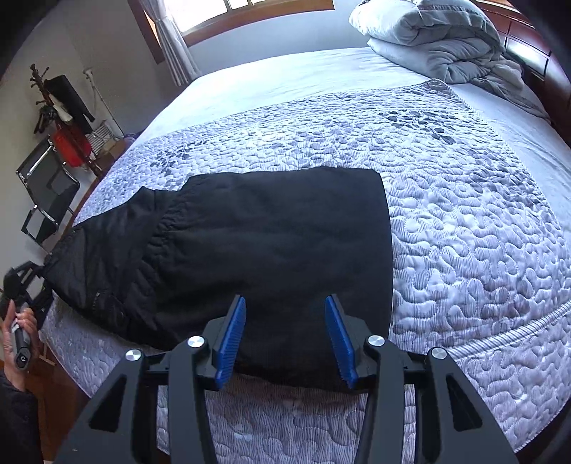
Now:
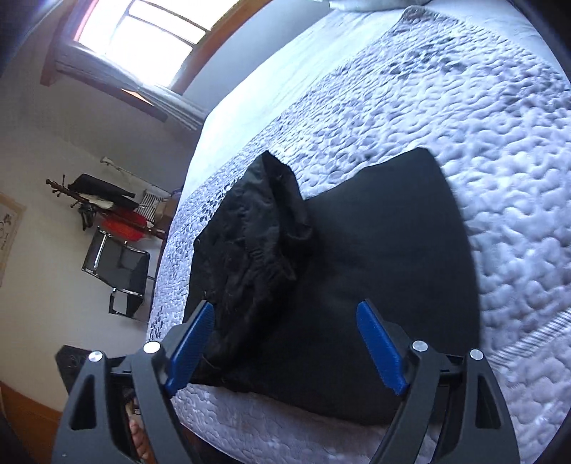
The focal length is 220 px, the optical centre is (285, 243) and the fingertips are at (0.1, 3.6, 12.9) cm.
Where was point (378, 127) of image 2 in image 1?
[358, 150]
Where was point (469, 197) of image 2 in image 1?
[416, 227]
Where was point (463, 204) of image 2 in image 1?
[410, 230]
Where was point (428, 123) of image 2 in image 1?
[403, 165]
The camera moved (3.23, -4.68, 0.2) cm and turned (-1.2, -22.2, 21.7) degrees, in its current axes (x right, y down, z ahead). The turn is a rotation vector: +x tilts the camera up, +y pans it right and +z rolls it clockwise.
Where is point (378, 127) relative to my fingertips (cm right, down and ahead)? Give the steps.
Match in image 1: (358, 150)
Lens distortion: too large to triangulate
Depth: about 25.4 cm
Right of the camera: about 12.9 cm
Down from the camera: about -16.0 cm
From the fingertips = (right, down, depth) - fingertips = (12.9, -16.0, 25.4) - (0.1, 3.6, 12.9) = (12.8, -19.6, 12.5) cm
Between the fingers? no
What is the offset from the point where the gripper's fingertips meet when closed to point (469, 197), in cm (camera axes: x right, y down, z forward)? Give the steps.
Match in image 1: (416, 227)
Lens distortion: too large to triangulate
Depth: about 14.2 cm
Right of the camera: about 16.5 cm
Down from the camera: about -4.1 cm
From the fingertips = (right, down, depth) - fingertips = (16.5, -4.1, 14.2) - (0.1, 3.6, 12.9) = (16.4, -7.7, 1.3) cm
Between the fingers? no
